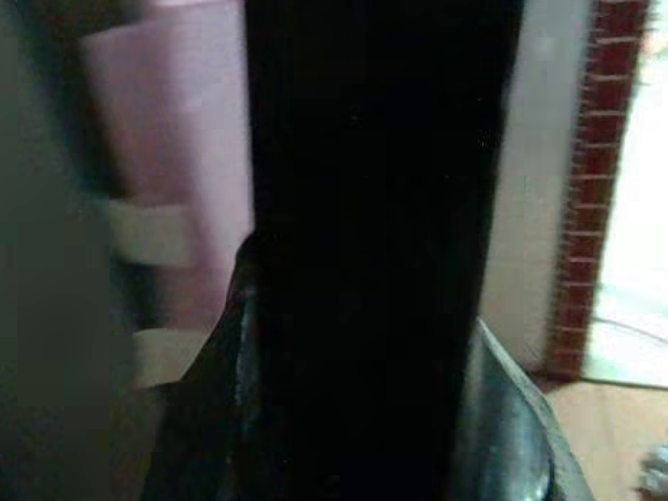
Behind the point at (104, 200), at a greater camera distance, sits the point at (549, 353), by 83 cm.
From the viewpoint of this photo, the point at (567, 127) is 83 cm away.
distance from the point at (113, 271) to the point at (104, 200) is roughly 4 cm
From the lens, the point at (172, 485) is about 6 cm away.
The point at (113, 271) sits 25 cm from the camera.
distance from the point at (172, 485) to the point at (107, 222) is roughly 19 cm
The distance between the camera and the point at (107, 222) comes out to 23 cm.
